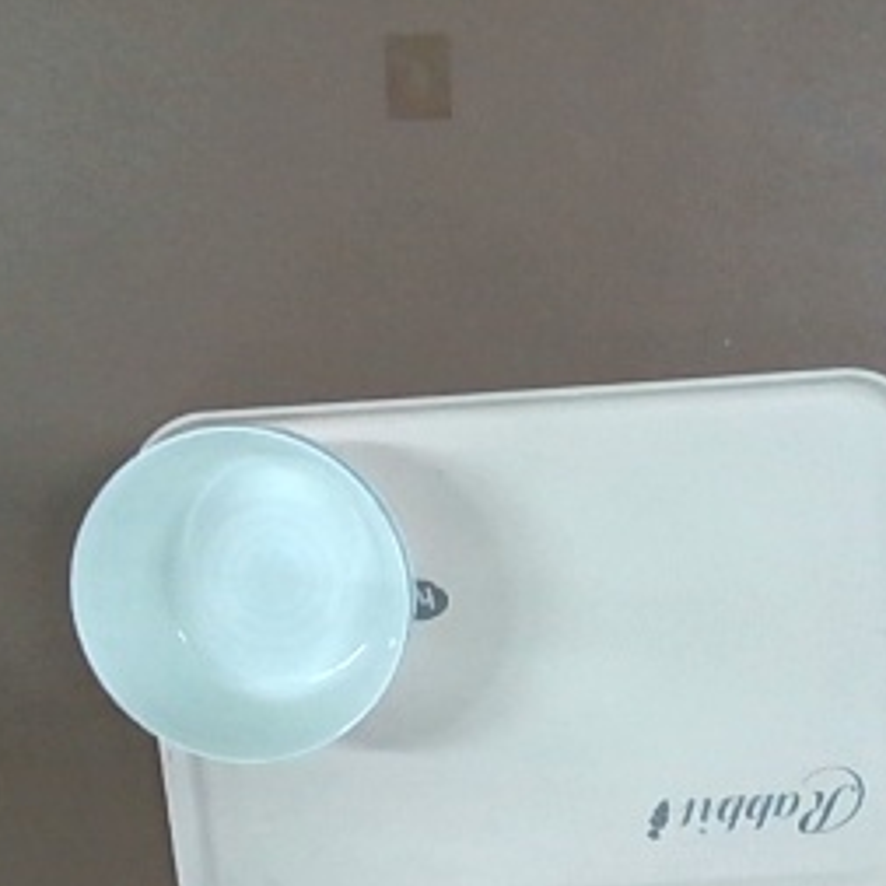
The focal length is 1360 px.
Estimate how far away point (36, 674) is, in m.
0.54
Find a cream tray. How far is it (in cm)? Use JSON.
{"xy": [646, 761], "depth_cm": 54.2}
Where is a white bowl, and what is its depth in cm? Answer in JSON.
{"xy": [243, 597], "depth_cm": 52.1}
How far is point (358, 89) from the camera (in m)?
0.50
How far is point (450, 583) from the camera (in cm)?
53.1
